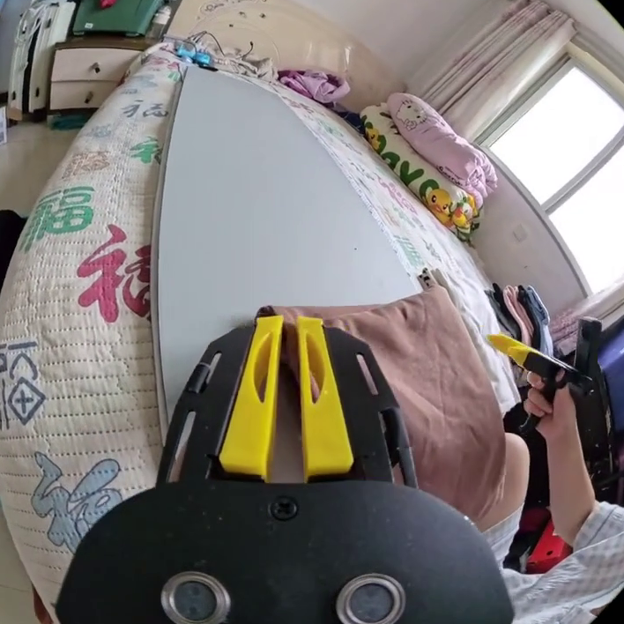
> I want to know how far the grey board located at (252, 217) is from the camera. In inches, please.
12.5 inches
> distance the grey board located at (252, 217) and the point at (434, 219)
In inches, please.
47.5 inches
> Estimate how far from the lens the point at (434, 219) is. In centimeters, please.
119.5 centimeters
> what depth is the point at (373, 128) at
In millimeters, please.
1408 millimeters
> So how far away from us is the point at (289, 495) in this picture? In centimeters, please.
4.7 centimeters
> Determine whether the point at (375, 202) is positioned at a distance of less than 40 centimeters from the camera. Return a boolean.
False
